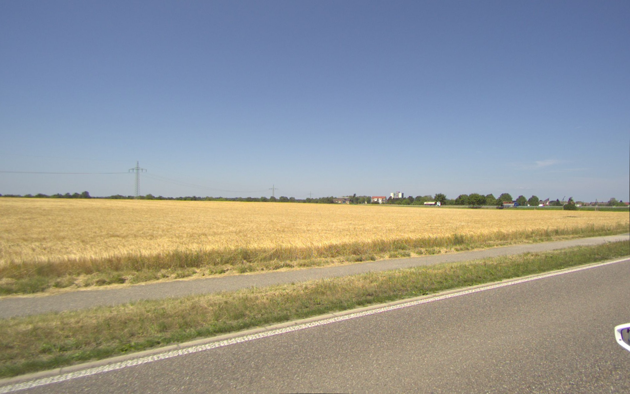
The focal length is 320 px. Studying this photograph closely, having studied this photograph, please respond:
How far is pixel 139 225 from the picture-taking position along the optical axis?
20.3 meters

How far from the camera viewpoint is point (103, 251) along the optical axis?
29.9 feet

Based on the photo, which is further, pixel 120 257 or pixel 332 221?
pixel 332 221

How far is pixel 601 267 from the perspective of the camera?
745cm

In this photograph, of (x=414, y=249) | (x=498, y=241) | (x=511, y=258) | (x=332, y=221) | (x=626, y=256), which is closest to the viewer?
(x=511, y=258)

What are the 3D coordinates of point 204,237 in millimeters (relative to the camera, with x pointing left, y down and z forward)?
(4392, 1426, 12555)

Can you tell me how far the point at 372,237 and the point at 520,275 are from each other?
776 cm

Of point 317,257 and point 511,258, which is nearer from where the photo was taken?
point 511,258

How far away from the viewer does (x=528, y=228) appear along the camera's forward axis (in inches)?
823

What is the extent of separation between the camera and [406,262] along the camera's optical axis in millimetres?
10676

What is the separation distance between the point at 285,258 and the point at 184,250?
3412 mm

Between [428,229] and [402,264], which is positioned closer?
[402,264]

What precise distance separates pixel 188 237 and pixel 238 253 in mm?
2853

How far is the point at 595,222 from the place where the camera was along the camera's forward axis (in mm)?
26441

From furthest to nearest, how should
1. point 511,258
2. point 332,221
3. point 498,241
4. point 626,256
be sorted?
point 332,221 → point 498,241 → point 626,256 → point 511,258

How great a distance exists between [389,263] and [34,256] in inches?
389

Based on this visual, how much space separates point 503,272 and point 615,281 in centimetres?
188

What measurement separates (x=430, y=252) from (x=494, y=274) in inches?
267

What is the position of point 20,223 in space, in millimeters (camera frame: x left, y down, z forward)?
(18313, 1428, 19898)

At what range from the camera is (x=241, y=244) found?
11102 mm

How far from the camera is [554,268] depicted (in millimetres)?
7497

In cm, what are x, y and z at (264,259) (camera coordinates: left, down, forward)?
(180, 197, 1112)

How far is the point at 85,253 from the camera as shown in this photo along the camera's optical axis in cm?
900
